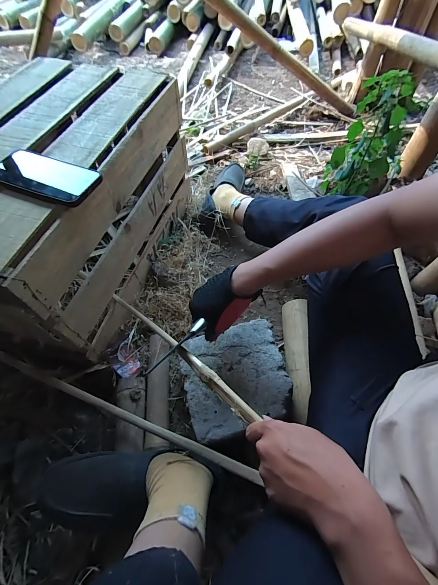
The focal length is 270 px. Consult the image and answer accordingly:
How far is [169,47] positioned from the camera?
178.8cm

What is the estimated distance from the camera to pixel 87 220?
451mm

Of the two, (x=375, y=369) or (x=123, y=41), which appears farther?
(x=123, y=41)

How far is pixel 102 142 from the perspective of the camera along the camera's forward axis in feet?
1.612

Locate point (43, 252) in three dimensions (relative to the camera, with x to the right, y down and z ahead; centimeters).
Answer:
(-24.1, -5.3, 38.0)

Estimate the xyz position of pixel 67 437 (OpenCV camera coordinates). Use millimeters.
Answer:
(-315, 303, 561)

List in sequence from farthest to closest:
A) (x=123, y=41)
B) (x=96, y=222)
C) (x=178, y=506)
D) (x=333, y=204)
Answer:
(x=123, y=41) > (x=333, y=204) > (x=96, y=222) > (x=178, y=506)

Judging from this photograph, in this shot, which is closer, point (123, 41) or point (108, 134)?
point (108, 134)

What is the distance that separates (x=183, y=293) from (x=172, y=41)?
1972mm

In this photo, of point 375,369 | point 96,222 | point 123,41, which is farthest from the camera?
point 123,41

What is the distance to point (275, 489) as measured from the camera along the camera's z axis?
259 mm

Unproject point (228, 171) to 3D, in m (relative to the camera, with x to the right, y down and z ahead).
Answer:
(0.032, -0.390, 0.901)

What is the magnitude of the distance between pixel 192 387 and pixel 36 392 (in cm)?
37.7

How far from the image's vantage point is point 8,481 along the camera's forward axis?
1.678 feet

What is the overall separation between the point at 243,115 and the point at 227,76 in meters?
0.391

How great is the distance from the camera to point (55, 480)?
394mm

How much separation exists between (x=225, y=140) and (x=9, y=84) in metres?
0.695

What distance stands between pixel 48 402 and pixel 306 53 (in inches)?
62.02

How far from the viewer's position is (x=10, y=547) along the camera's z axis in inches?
18.32

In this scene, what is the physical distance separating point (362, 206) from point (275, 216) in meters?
0.278

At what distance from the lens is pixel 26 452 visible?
1.747 feet

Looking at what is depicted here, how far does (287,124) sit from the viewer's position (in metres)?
1.182

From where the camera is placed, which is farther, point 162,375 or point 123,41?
point 123,41
